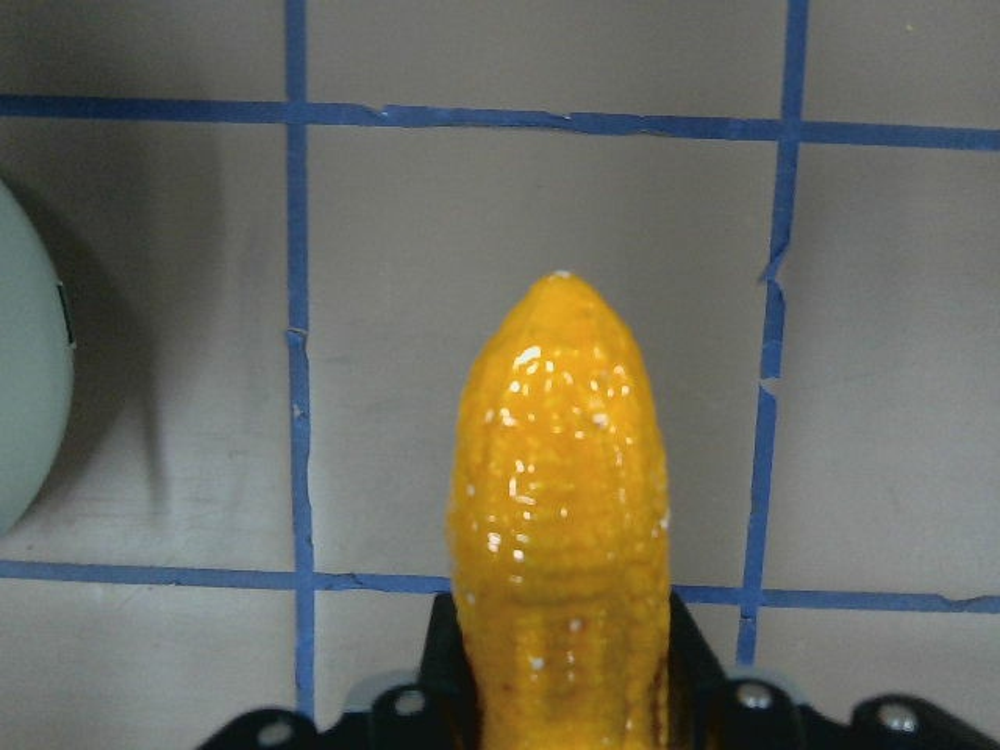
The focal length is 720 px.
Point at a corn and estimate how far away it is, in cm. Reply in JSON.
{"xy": [557, 508], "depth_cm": 14.0}
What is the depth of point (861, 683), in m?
0.39
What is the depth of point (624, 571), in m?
0.14
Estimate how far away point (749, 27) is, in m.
0.34
